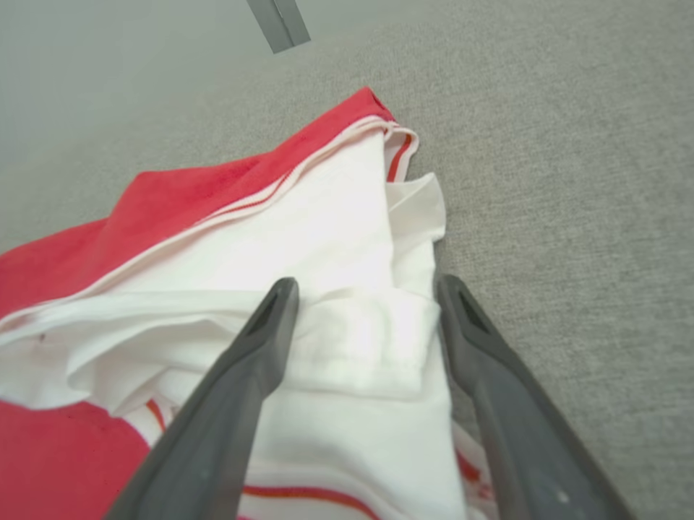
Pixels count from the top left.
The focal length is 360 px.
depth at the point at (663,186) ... 0.11 m
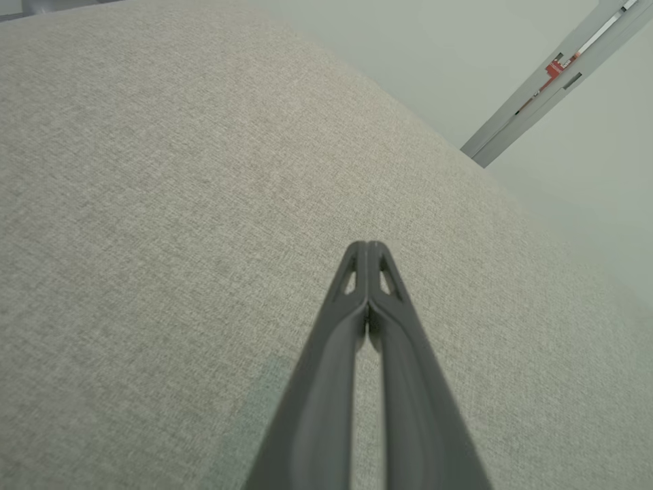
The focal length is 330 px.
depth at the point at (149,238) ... 0.16 m
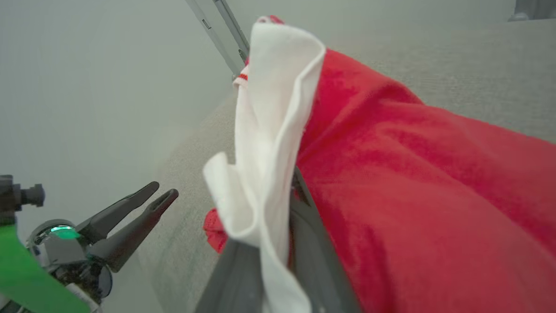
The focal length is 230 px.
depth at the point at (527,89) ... 0.19 m
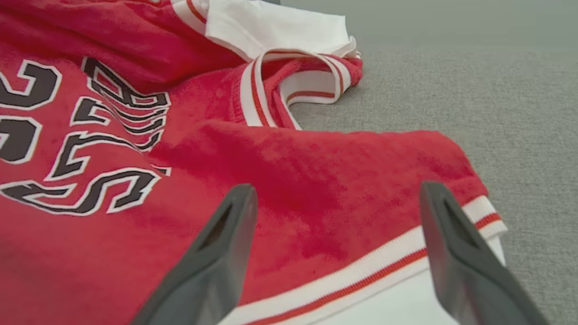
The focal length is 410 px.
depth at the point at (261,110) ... 0.24 m
